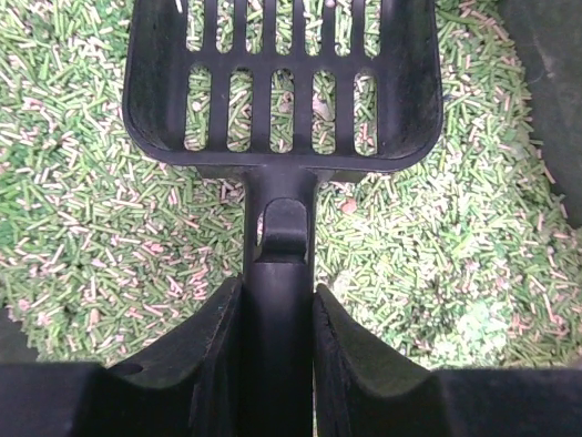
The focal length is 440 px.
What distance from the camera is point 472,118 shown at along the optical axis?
0.581 ft

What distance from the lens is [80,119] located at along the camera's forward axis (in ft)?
0.542

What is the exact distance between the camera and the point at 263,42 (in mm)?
164

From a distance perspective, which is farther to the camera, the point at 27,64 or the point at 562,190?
the point at 562,190

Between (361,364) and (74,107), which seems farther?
(74,107)

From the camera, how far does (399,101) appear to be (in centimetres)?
16.4

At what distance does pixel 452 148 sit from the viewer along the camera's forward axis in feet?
0.591

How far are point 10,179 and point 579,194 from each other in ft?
0.755

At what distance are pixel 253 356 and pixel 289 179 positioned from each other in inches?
2.12

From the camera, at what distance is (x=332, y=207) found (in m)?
0.191

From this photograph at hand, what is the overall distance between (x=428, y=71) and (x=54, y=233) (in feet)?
0.486

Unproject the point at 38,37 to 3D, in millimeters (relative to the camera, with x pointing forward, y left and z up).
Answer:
(160, 94, 67)

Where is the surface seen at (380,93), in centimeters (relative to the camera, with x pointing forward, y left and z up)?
(16.9, -3.4, 4.8)

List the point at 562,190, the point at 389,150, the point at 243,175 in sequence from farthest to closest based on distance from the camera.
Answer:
the point at 562,190, the point at 389,150, the point at 243,175

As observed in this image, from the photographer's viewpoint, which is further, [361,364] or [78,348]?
[78,348]

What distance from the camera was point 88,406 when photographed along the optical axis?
0.036 m

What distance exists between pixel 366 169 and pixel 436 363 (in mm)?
96

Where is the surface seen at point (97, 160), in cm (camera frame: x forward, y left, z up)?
(16.8, 7.6, 2.3)

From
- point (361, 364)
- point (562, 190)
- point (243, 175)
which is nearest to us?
point (361, 364)

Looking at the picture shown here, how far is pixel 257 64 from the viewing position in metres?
0.164

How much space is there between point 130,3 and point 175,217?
8.3cm

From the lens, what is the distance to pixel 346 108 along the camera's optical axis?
16.7cm

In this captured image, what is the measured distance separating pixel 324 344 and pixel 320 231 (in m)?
0.104
